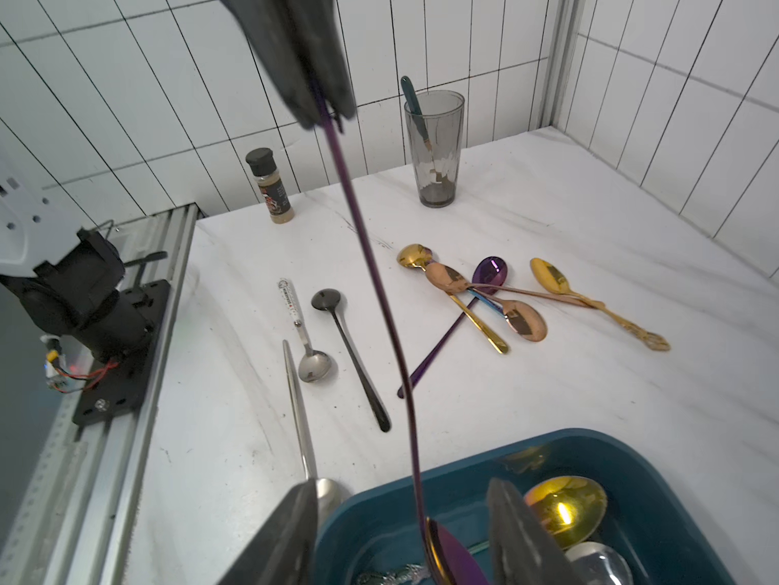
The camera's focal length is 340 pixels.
Which of these two is closer to the gripper's fingertips: the purple spoon near [492, 269] or the handle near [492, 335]? -> handle
Does the gripper lie to the right of the silver spoon near [318, 363] in the frame? -> Yes
Quick one: in the image, is the purple spoon near [492, 269] down or up from the silver spoon near [318, 363]? -> up
